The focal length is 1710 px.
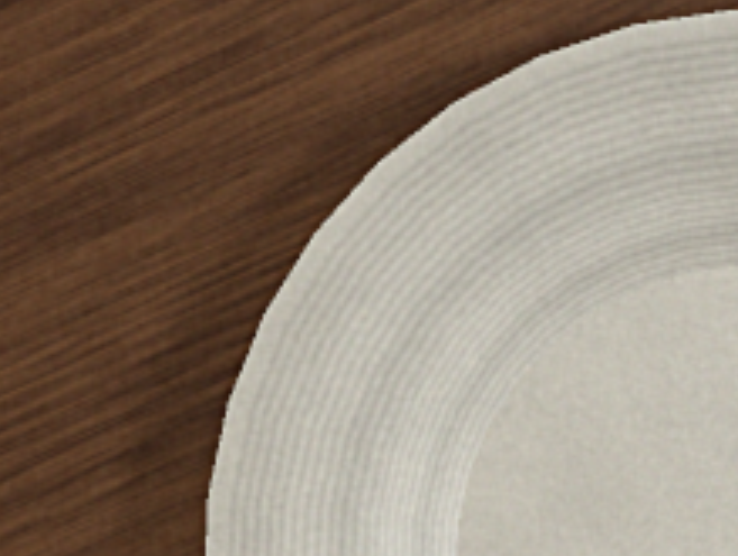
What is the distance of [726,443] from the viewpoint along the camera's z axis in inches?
9.82

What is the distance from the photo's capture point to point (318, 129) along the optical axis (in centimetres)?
27.0

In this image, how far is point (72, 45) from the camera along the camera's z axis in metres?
0.280

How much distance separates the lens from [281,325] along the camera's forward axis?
25.2 centimetres

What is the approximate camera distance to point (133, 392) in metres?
0.276

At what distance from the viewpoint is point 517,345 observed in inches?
10.07

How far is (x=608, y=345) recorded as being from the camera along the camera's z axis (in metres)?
0.254

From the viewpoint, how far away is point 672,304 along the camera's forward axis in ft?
0.827
